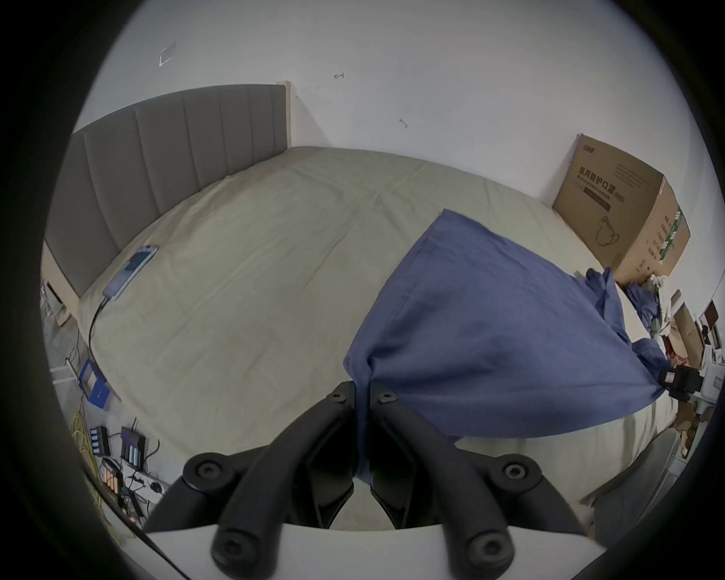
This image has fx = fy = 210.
I need to know which is nearer the camera, pixel (x=386, y=250) or pixel (x=286, y=200).
pixel (x=386, y=250)
Tell me how far into the scene pixel (x=515, y=272) sits, measured from the camera. In centimeters, please. A rough figure will do. Number only.
31
What depth does the camera see pixel (x=520, y=138) at (centimeters)? A rough figure will do. Number only.
68
How far does the camera sit from pixel (x=425, y=296) (centimeters)? A rough figure will do. Number only.
26
What's the camera's distance to pixel (x=282, y=175) (centimeters)? A rough figure will do. Number only.
57
how far pixel (x=230, y=195) from pixel (x=286, y=200)
In centimeters, please. A rough figure will do. Number only.
19
Work out how far pixel (x=230, y=195) is from the camera's viewpoint. In centimeters, please. A rough figure will do. Number only.
46
how far away is pixel (x=520, y=138) from pixel (x=425, y=296)
In centimeters, please. A rough figure will do. Number only.
111
